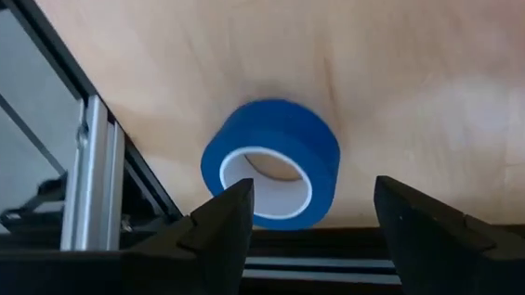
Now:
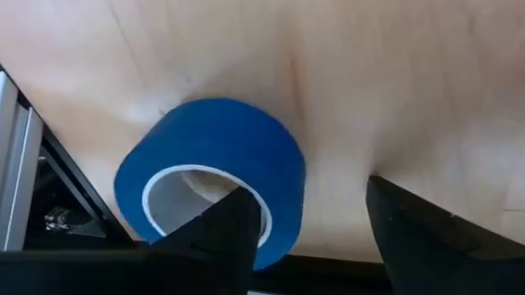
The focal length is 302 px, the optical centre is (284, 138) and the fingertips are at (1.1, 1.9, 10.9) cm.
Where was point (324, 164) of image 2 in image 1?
[354, 145]
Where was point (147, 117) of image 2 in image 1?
[212, 120]
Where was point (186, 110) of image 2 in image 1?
[247, 109]
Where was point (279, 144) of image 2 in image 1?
[317, 131]
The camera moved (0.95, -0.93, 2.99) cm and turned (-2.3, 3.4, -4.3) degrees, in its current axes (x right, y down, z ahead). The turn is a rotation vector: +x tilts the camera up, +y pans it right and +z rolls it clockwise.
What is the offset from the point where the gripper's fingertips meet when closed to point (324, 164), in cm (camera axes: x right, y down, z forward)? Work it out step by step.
Same point in image 1: (354, 145)
Lens distortion: small
Corrected for the turn = (354, 145) rotated by (2.3, -3.4, 4.3) degrees = (335, 137)
Disparity in y = 137 − 164 = -27 px
Pixels from centre = 137 − 138 = -1 px
Depth = (focal length × move down − pixels from centre × move ahead) ÷ disparity = (302 × (-0.93) − (-1) × 2.99) ÷ (-27) = (-280.86 − (-2.99)) ÷ (-27) = -277.87 ÷ (-27) = 10.3 cm
Right of the camera = (x − centre x) × depth ÷ focal length = (324 − 284) × 10.3 ÷ 302 = 1.4 cm
Down from the camera = (y − centre y) × depth ÷ focal length = (164 − 138) × 10.3 ÷ 302 = 0.9 cm
Offset = (right, down, depth) − fingertips = (1.4, 0.9, 10.3) − (1.1, 1.9, 10.9) = (0.3, -1.0, -0.6) cm
Between the fingers? maybe
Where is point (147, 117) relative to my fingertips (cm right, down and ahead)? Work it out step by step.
Same point in image 1: (212, 120)
Lens distortion: small
Corrected for the turn = (212, 120) rotated by (2.3, -3.4, 4.3) degrees = (195, 101)
Disparity in x = 195 − 147 = 48 px
Pixels from centre = 195 − 284 = -89 px
Depth = (focal length × move right − pixels from centre × move ahead) ÷ disparity = (302 × 0.95 − (-89) × 2.99) ÷ 48 = (286.9 − (-266.11)) ÷ 48 = 553.01 ÷ 48 = 11.5 cm
Right of the camera = (x − centre x) × depth ÷ focal length = (147 − 284) × 11.5 ÷ 302 = -5.2 cm
Down from the camera = (y − centre y) × depth ÷ focal length = (117 − 138) × 11.5 ÷ 302 = -0.8 cm
Offset = (right, down, depth) − fingertips = (-5.2, -0.8, 11.5) − (1.1, 1.9, 10.9) = (-6.3, -2.7, 0.6) cm
Between the fingers? no
